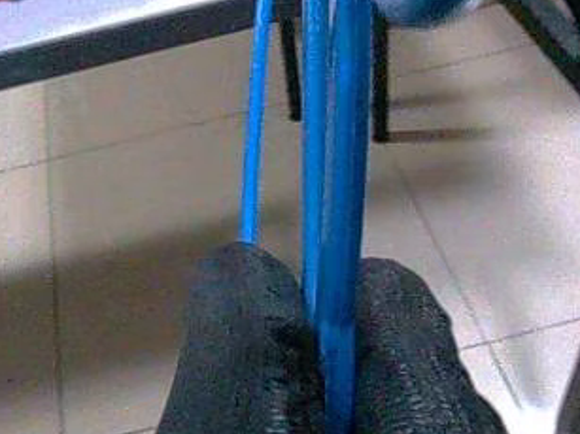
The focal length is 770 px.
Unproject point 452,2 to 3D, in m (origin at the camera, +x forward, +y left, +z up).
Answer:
(0.051, -0.011, 0.014)

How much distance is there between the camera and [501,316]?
3.369 ft

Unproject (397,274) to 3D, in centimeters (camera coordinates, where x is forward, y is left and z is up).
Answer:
(8.4, -1.2, -0.6)

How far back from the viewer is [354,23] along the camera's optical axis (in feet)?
0.216

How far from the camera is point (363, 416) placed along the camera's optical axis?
0.222 ft

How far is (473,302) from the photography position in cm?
104.3

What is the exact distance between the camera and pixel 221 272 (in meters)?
0.081

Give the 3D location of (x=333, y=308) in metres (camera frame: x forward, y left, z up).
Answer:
(0.073, -0.004, -0.009)

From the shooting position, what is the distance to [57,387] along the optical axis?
39.61 inches

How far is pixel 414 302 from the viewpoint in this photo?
0.080 metres

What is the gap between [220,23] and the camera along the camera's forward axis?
1.028ft

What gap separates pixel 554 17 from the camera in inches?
23.98
